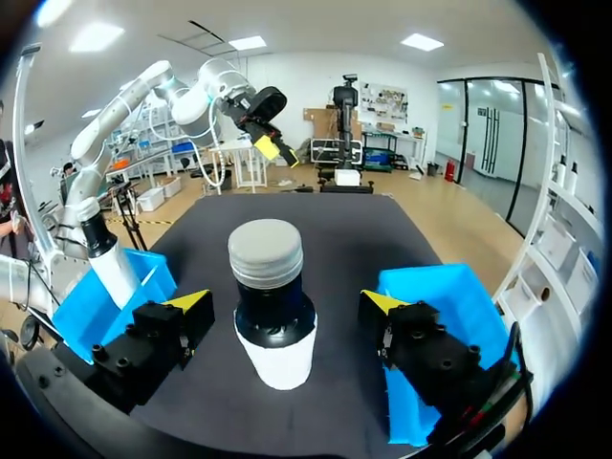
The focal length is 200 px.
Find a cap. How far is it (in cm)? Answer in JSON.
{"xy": [264, 248], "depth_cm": 9.7}
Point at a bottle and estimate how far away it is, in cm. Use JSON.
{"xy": [274, 316], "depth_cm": 11.0}
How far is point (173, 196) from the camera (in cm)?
280.1
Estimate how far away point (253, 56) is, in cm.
314.7
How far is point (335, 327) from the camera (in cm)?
25.6
